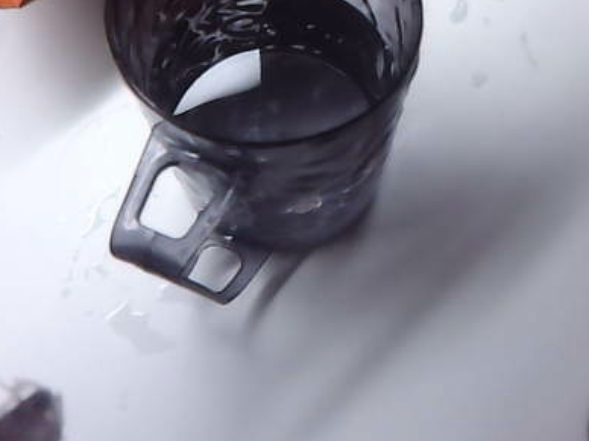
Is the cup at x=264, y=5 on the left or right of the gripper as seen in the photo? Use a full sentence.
Relative to the gripper, the cup at x=264, y=5 is on the left.
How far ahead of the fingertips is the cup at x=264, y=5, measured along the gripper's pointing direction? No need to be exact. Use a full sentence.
Along the tool axis, the cup at x=264, y=5 sits beyond the tool tip by 15 centimeters.
